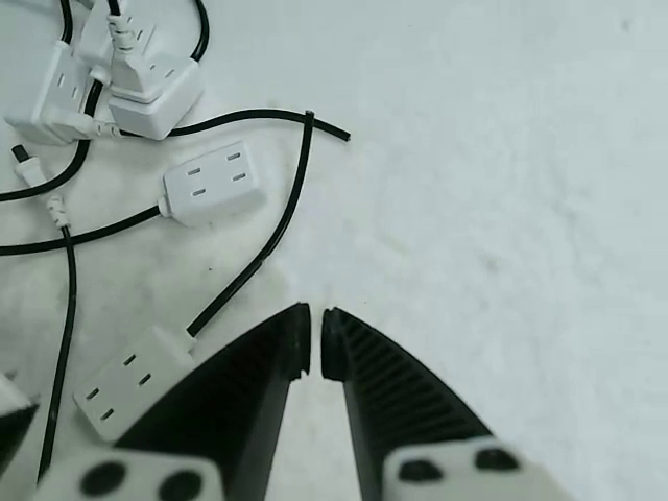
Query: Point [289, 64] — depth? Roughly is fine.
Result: 27cm.
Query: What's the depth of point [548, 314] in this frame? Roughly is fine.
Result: 22cm.
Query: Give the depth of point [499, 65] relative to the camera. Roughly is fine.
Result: 26cm.
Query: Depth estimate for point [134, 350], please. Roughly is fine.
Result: 23cm.
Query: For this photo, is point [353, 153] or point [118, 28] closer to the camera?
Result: Point [118, 28].
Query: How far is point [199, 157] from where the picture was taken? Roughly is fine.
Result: 24cm.
